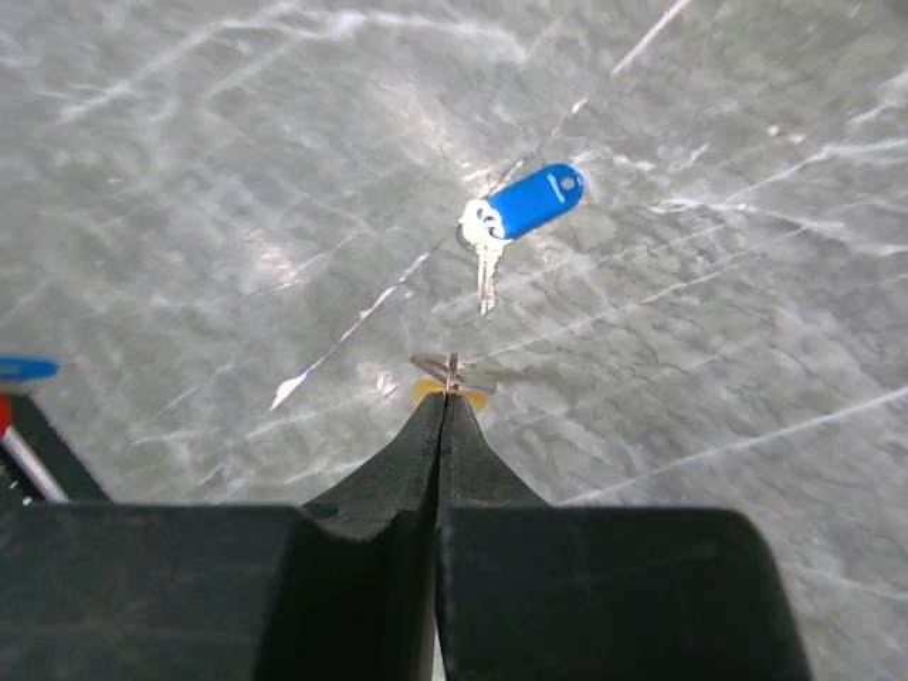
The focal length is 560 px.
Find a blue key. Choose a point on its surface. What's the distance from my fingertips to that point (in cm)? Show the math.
Where the fingertips would meet: pixel (444, 407), depth ≈ 14.9 cm
Blue key: pixel (536, 199), depth ≈ 25.5 cm
Ahead = object depth − fingertip depth = 25.5 − 14.9 = 10.6 cm
Right of the fingertips ≈ 3.8 cm
Down from the fingertips ≈ -8.2 cm
Straight-line distance = √(ahead² + right² + down²) = √(10.6² + 3.8² + (-8.2)²) = 13.9 cm
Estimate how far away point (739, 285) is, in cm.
24.4
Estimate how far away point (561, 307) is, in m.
0.26
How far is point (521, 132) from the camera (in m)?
0.26
